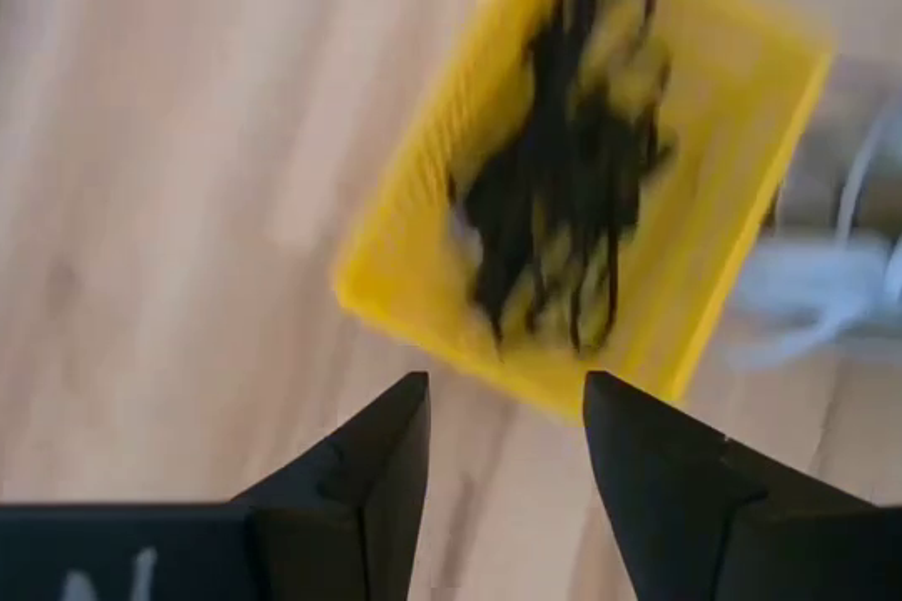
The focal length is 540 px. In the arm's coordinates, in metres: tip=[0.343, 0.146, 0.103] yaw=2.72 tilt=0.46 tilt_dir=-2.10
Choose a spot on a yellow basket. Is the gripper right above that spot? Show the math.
Yellow basket: pixel (749, 60)
Going straight down, the gripper lands at: (486, 387)
Error right in the image ≈ 0.098 m
Error up in the image ≈ 0.118 m
Image right, in the arm's axes = (cos(yaw), sin(yaw)) = (cos(2.72), sin(2.72)) = (-0.912, 0.409)
Image up, in the arm's axes = (-sin(yaw), cos(yaw)) = (-0.409, -0.912)
Move = error right × image right + error up × image up = 0.098 × (-0.912, 0.409) + 0.118 × (-0.409, -0.912) = (-0.138, -0.068) m
Target = tip + move = (0.343, 0.146) + (-0.138, -0.068) = (0.205, 0.078) m
Distance to move = √((-0.138)² + (-0.068)²) = 0.154 m
Lined up (within 0.02 m)? 0.154 ≥ 0.02, so no
